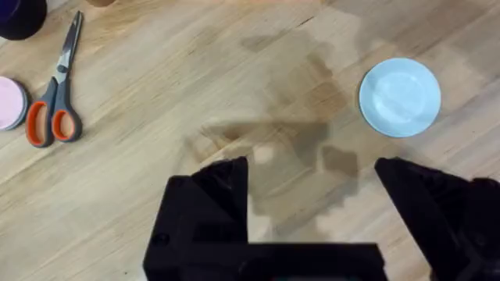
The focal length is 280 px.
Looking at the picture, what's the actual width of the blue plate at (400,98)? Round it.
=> 0.12 meters.
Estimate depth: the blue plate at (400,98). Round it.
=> 0.41 meters.
